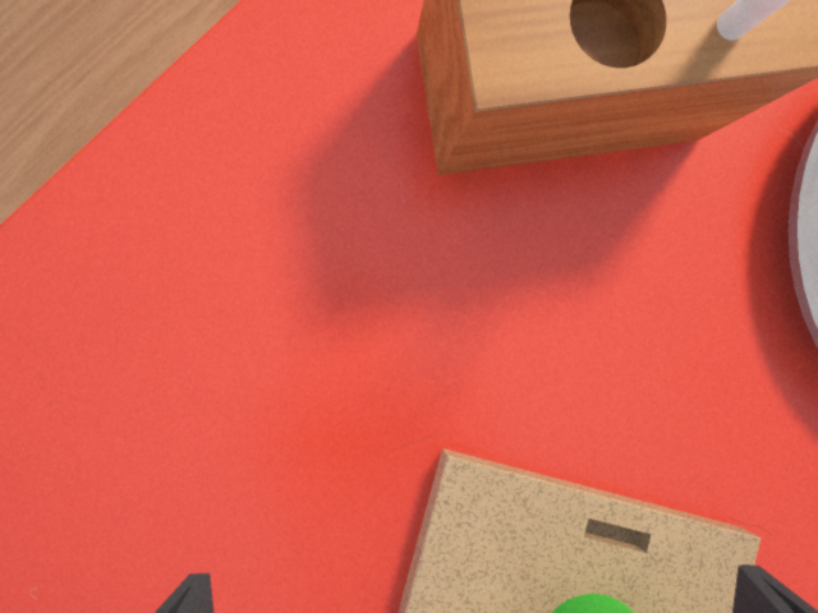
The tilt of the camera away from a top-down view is 5 deg.
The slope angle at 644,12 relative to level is 90 deg.
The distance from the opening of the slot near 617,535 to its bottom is 0.7 cm.
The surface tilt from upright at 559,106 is 1 deg.
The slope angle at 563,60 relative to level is 0 deg.
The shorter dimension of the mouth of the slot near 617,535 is 0.6 cm.
